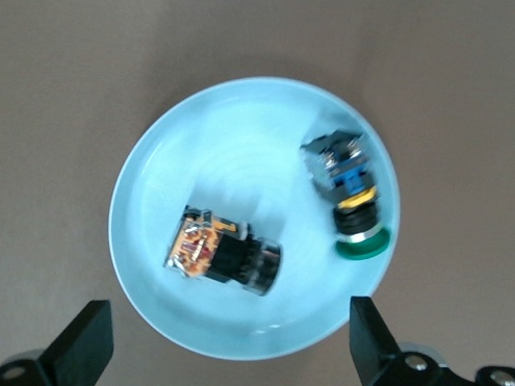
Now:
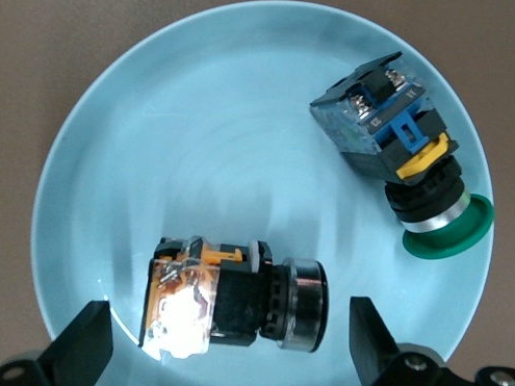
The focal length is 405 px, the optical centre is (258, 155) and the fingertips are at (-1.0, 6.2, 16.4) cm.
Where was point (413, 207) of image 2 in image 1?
[344, 226]
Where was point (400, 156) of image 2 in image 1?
[343, 195]
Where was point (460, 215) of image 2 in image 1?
[371, 237]
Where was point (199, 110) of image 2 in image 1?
[230, 132]
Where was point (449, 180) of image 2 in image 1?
[369, 216]
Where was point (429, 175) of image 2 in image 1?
[357, 210]
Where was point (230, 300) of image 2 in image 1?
[223, 252]
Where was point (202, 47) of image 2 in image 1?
[243, 95]
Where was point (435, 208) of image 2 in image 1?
[357, 229]
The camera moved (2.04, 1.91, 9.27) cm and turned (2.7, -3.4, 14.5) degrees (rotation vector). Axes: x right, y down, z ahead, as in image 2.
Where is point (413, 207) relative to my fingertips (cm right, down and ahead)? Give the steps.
Same point in image 1: (344, 226)
Lens distortion: small
With the camera's turn undone = (344, 226) rotated by (-2.7, 3.4, -14.5) degrees = (388, 219)
Parallax in x = 388 - 413 = -25 px
Pixels from centre = 388 - 258 = 130 px
Depth = (focal length · move right - pixels from centre · move ahead) / parallax = (405 · 2.04 - 130 · 9.27) / (-25) = (826.2 - 1205.1) / (-25) = -378.9 / (-25) = 15.2 cm
Right of the camera = (x - centre x) · depth / focal length = (413 - 258) · 15.2 / 405 = 5.8 cm
Down from the camera = (y - centre y) · depth / focal length = (207 - 155) · 15.2 / 405 = 2.0 cm
Offset = (right, down, depth) - fingertips = (5.8, 2.0, 15.2) - (-1.0, 6.2, 16.4) = (6.8, -4.2, -1.2) cm
Would the fingertips close on that exact spot? no
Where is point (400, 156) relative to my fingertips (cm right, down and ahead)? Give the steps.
Same point in image 1: (343, 195)
Lens distortion: small
With the camera's turn undone = (343, 195) rotated by (-2.7, 3.4, -14.5) degrees = (379, 189)
Parallax in y = 189 - 156 = 33 px
Pixels from centre = 189 - 155 = 34 px
Depth = (focal length · move down - pixels from centre · move ahead) / parallax = (405 · 1.91 - 34 · 9.27) / 33 = (773.55 - 315.18) / 33 = 458.37 / 33 = 13.9 cm
Right of the camera = (x - centre x) · depth / focal length = (400 - 258) · 13.9 / 405 = 4.9 cm
Down from the camera = (y - centre y) · depth / focal length = (156 - 155) · 13.9 / 405 = 0.0 cm
Offset = (right, down, depth) - fingertips = (4.9, 0.0, 13.9) - (-1.0, 6.2, 16.4) = (5.9, -6.2, -2.5) cm
Would the fingertips close on that exact spot? no
